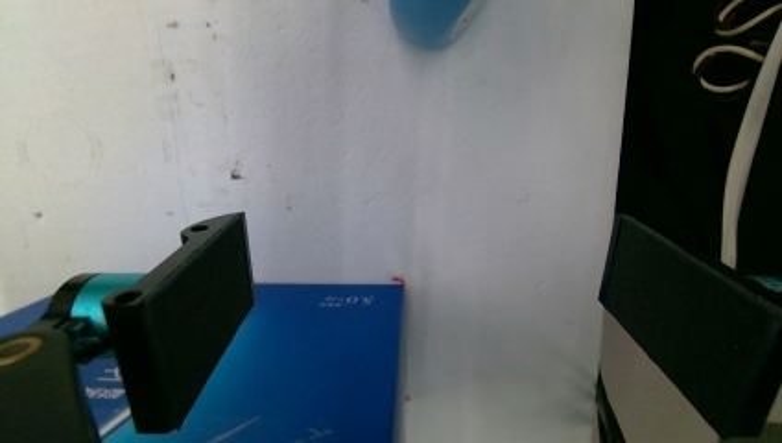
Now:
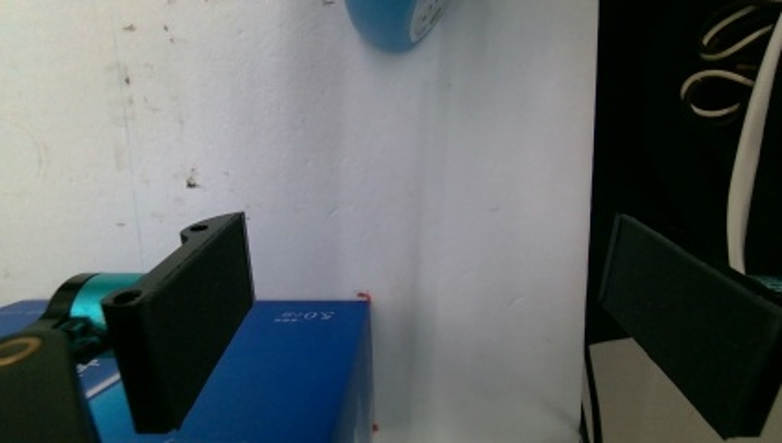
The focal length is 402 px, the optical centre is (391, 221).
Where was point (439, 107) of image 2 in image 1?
[474, 103]
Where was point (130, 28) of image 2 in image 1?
[173, 25]
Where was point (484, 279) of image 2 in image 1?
[511, 266]
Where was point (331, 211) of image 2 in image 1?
[368, 201]
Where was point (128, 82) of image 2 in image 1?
[173, 78]
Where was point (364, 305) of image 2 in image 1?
[399, 289]
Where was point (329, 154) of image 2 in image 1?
[366, 147]
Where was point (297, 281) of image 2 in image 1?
[336, 266]
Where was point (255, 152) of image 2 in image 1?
[296, 145]
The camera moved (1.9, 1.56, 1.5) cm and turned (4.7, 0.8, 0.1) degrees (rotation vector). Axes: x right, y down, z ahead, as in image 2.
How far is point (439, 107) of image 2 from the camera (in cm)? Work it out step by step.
Match in image 1: (474, 103)
Lens distortion: small
Corrected for the turn = (474, 103) rotated by (-4.7, -0.8, -0.1) degrees = (466, 138)
Parallax in y = 138 − 107 = 31 px
Pixels from centre = 138 − 221 = -83 px
Depth = (focal length × move down − pixels from centre × move ahead) ÷ parallax = (402 × 1.56 − (-83) × 1.5) ÷ 31 = (627.12 − (-124.5)) ÷ 31 = 751.62 ÷ 31 = 24.2 cm
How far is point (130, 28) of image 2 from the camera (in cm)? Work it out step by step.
Match in image 1: (173, 25)
Lens distortion: small
Corrected for the turn = (173, 25) rotated by (-4.7, -0.8, -0.1) degrees = (173, 63)
Parallax in x = 173 − 130 = 43 px
Pixels from centre = 173 − 391 = -218 px
Depth = (focal length × move right − pixels from centre × move ahead) ÷ parallax = (402 × 1.9 − (-218) × 1.5) ÷ 43 = (763.8 − (-327)) ÷ 43 = 1090.8 ÷ 43 = 25.4 cm
